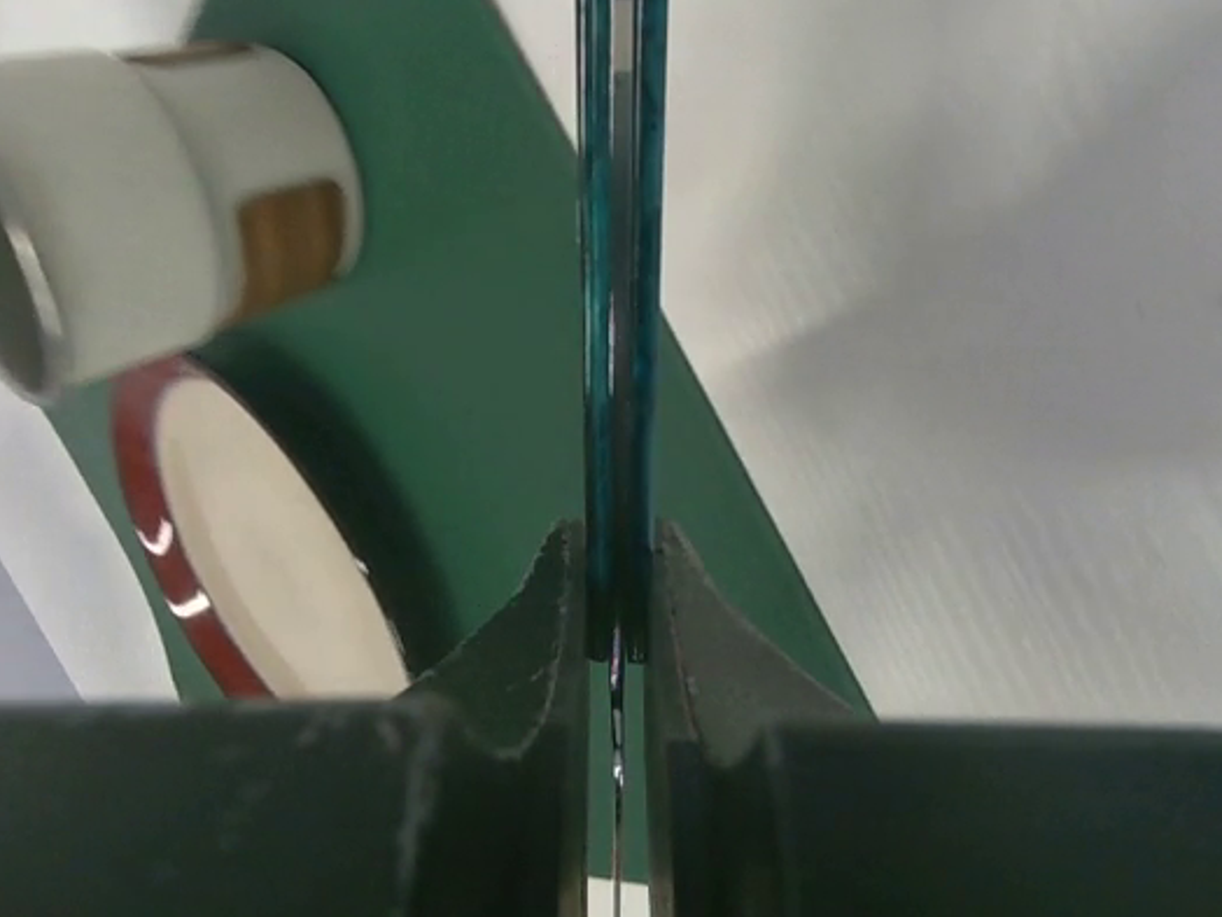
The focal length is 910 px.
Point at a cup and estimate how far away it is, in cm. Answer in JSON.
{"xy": [108, 208], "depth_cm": 18.8}
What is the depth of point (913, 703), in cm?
18.9
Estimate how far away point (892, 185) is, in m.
0.15
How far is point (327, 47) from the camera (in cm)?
22.5
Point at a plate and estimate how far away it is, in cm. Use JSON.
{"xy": [269, 584], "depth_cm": 36.3}
